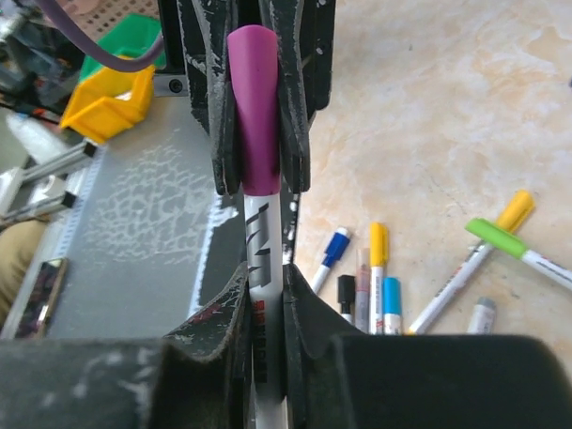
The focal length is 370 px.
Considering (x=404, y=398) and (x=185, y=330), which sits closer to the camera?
(x=404, y=398)

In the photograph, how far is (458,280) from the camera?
27.1cm

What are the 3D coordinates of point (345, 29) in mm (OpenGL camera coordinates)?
(80, 249, -498)

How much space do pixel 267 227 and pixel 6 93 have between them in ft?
11.323

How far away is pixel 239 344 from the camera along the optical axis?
78 mm

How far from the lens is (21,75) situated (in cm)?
282.9

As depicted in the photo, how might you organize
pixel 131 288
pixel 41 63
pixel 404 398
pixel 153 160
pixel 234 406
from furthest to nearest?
pixel 41 63
pixel 153 160
pixel 131 288
pixel 234 406
pixel 404 398

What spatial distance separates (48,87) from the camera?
2980 millimetres

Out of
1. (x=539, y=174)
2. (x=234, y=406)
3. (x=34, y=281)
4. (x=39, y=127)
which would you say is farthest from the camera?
(x=39, y=127)

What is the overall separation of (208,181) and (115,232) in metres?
0.193

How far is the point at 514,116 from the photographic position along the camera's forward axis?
12.37 inches

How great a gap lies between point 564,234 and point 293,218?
23.5cm

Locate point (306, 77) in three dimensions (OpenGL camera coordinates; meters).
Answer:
(0.008, 0.055, -0.149)

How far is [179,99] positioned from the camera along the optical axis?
2.163ft

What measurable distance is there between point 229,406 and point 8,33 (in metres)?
3.324

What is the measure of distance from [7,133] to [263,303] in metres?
4.731

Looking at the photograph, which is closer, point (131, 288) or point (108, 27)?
point (131, 288)

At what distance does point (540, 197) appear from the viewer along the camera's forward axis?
275 mm

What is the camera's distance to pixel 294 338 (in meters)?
0.082

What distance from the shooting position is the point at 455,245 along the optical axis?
0.294 meters

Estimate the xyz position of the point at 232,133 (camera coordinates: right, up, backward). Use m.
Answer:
(-0.013, 0.020, -0.092)

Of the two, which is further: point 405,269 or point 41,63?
point 41,63

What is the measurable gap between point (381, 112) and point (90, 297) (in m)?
0.476
